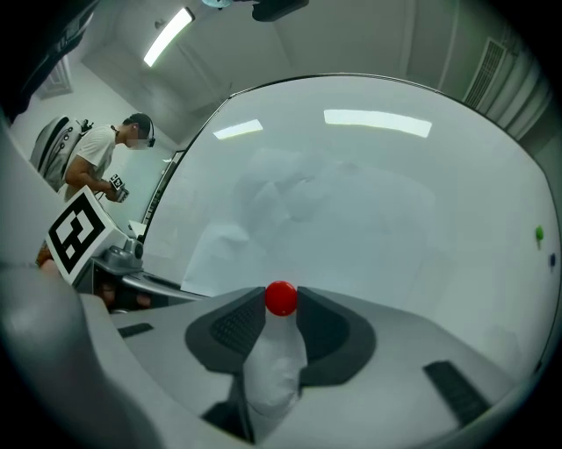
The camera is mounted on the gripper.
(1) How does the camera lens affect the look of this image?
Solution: It gives a wide fisheye view, with curved lines and dark corners.
(2) i need the depth for the surface at column 241, row 131
Give it in mm. Answer in a sentence.
Solution: It's 229 mm away.
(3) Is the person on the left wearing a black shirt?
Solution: No, the shirt is white.
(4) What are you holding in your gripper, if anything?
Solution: I'm holding a whitish object with a round red tip between my gripper's dark fingers.
(5) In terms of depth, which comes first from the camera: the magnet at column 281, row 299 or the spot at column 290, row 211? Tell me briefly.
Solution: The magnet.
